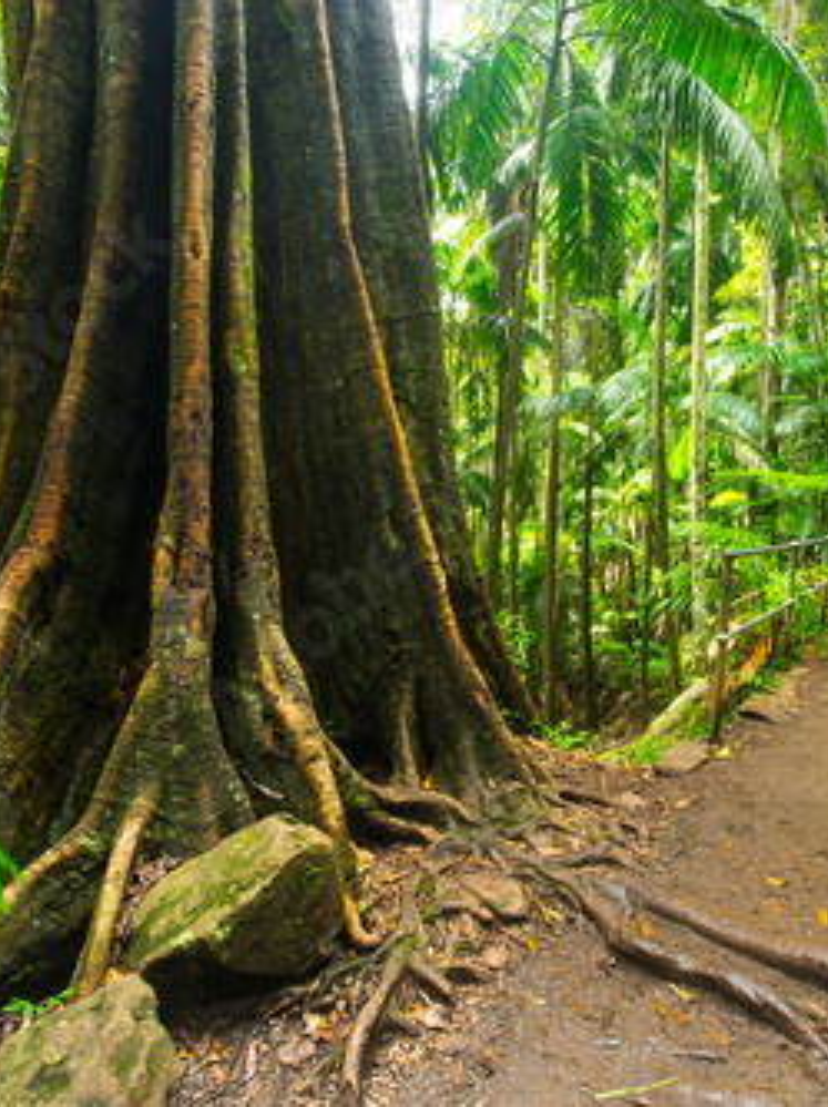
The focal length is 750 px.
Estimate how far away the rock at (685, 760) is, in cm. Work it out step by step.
Edges: (659, 776), (701, 742)
Physical size ≈ 34.5 cm
Size in the image = √((701 − 659)² + (776 − 742)²) = 54 px
Distance from the camera = focal length × physical size / size in the image = 750 × 34.5 / 54 = 479.2 cm
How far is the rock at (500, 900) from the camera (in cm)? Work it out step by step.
Edges: (465, 889), (530, 902)
Physical size ≈ 25.3 cm
Size in the image = √((530 − 465)² + (902 − 889)²) = 66 px
Distance from the camera = focal length × physical size / size in the image = 750 × 25.3 / 66 = 287.5 cm
